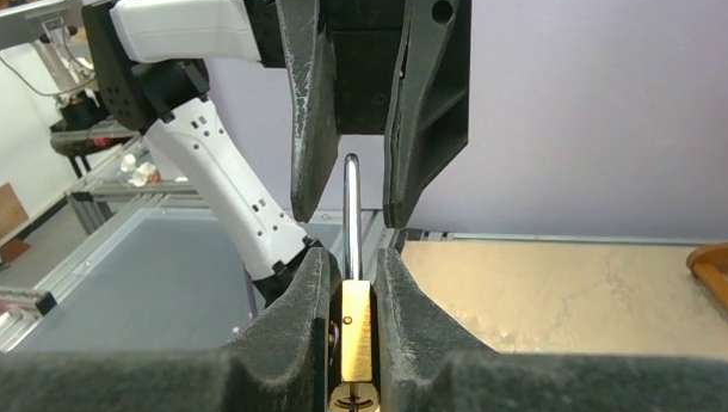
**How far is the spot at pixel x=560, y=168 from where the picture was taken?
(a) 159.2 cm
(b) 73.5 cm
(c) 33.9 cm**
(b)

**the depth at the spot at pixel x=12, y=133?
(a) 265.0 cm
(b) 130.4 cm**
(a)

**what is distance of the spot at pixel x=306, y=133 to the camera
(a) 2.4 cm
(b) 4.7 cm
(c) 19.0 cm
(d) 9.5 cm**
(c)

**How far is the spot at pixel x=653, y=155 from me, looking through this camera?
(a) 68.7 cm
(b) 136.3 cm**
(a)

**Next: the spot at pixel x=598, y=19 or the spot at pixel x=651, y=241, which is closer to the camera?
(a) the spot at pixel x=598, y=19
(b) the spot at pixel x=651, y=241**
(a)

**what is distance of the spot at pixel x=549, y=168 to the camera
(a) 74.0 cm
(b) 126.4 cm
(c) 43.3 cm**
(a)

